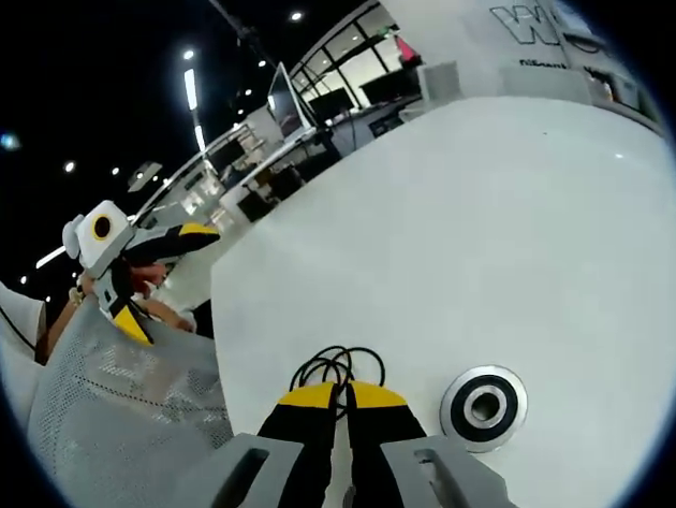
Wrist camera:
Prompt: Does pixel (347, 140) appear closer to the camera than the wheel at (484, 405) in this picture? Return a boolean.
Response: False

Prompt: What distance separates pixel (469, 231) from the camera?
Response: 173mm

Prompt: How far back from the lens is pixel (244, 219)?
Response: 3717mm

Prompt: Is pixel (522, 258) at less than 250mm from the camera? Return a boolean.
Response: True

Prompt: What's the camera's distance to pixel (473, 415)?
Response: 65mm

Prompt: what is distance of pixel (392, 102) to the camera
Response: 1827mm

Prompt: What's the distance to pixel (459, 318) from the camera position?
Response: 123mm

